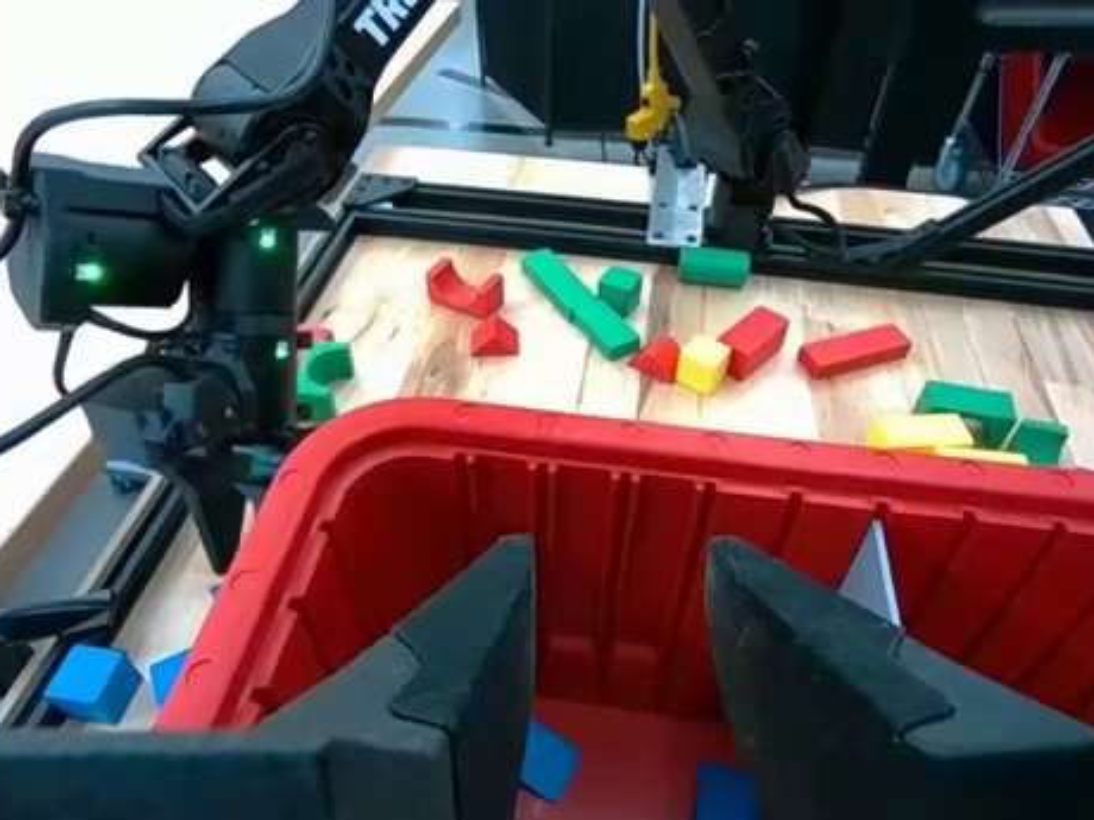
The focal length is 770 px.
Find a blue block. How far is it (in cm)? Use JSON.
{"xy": [93, 688], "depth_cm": 40.1}
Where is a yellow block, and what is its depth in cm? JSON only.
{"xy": [705, 352], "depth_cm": 59.3}
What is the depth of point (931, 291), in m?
0.694
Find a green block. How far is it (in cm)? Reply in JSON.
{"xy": [985, 405], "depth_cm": 55.9}
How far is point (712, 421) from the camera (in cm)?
58.3
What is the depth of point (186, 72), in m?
0.911
